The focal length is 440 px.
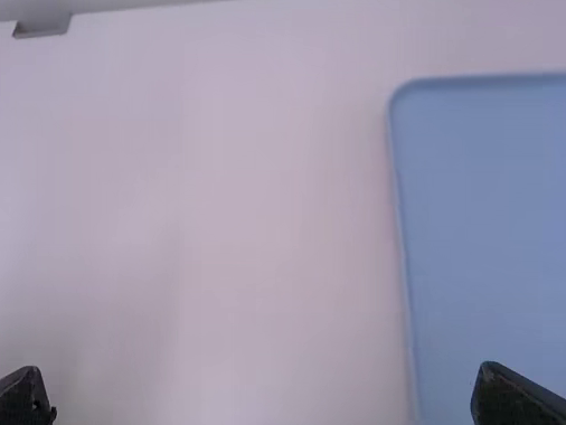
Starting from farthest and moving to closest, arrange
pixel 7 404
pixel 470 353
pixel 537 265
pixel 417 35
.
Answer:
pixel 417 35 > pixel 537 265 > pixel 470 353 > pixel 7 404

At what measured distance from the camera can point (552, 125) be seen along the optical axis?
359mm

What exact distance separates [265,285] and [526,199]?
20.1cm

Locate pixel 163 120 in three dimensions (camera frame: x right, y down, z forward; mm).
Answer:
(-108, -83, 394)

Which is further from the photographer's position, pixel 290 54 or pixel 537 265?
pixel 290 54

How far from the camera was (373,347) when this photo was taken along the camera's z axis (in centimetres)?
28.9

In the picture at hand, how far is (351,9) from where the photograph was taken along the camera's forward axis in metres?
0.443

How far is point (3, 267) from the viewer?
0.335 meters

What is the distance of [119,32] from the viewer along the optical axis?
456mm

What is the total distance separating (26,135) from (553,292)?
1.474ft

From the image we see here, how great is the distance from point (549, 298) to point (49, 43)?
1.682 feet

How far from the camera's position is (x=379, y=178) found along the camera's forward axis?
1.147 ft

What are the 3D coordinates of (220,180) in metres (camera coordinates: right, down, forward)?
(-0.051, -0.026, 0.359)

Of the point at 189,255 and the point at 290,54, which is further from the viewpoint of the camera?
the point at 290,54

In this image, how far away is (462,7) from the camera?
43.3cm

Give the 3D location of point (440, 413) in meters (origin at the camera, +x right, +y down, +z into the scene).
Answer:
(0.095, 0.122, 0.266)

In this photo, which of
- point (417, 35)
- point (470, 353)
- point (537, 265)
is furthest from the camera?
point (417, 35)

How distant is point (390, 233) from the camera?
12.87 inches

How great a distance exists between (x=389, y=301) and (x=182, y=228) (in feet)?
0.536

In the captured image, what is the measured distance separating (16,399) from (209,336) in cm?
22.5

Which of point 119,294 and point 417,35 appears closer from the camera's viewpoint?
point 119,294

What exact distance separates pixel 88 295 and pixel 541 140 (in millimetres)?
368

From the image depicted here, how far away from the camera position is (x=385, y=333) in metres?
0.292
